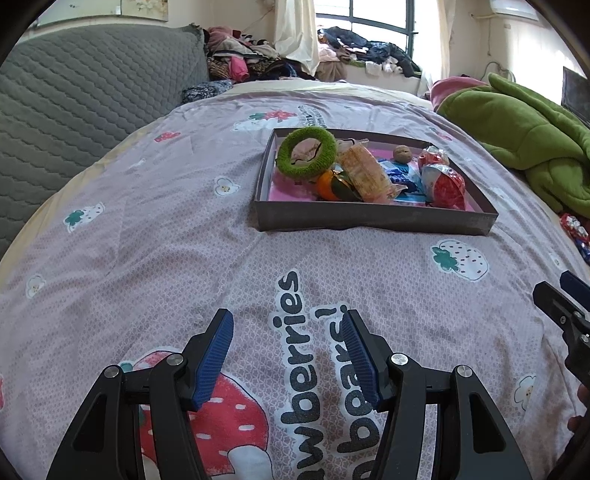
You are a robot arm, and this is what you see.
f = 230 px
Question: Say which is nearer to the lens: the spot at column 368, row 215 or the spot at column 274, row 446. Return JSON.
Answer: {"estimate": "spot at column 274, row 446"}

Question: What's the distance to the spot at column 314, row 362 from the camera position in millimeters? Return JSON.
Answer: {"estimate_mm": 129}

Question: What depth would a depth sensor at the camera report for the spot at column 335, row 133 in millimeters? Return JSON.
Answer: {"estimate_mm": 374}

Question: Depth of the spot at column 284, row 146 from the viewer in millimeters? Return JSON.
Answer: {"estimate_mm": 276}

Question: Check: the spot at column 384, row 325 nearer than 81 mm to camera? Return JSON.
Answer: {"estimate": false}

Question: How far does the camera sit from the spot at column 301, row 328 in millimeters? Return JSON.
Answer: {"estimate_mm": 148}

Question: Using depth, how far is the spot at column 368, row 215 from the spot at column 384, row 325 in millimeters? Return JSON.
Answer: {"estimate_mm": 110}

